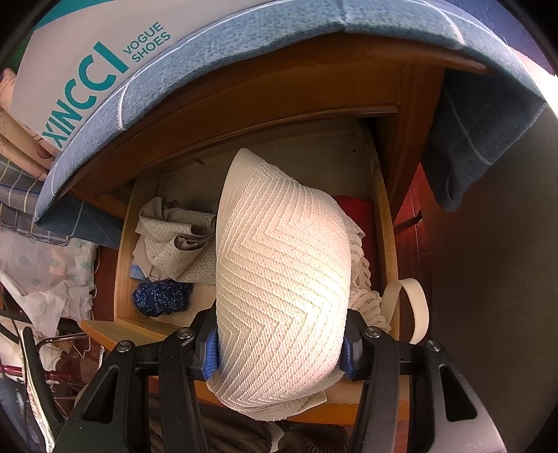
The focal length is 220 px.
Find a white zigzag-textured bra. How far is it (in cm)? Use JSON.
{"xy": [283, 272], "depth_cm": 7.9}
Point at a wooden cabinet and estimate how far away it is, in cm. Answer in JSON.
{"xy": [279, 94], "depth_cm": 10.9}
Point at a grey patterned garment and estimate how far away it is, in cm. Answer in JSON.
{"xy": [174, 240], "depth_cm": 19.5}
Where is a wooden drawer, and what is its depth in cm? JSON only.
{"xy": [384, 223], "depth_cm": 16.3}
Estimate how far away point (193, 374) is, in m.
0.06
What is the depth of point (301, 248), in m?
0.08
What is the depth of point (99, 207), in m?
0.26
